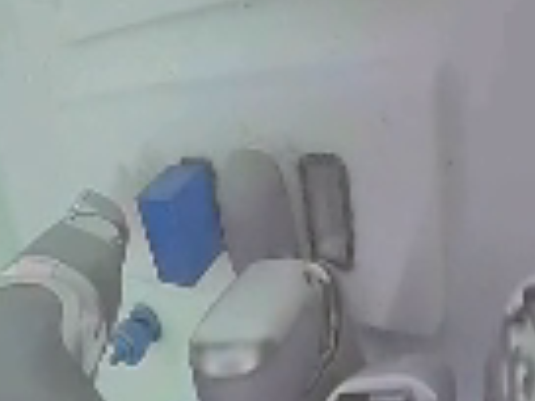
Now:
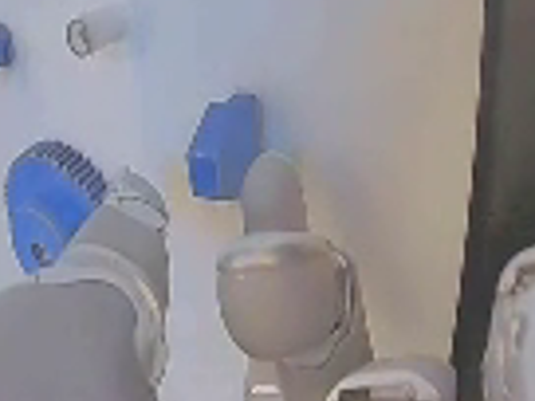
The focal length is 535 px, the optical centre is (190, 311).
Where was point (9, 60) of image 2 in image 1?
[157, 340]
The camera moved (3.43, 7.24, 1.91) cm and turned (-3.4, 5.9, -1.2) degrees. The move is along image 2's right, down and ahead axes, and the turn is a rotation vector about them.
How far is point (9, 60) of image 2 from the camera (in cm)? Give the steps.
In image 1: (157, 340)
Lens distortion: too large to triangulate
Depth ~ 18.7 cm
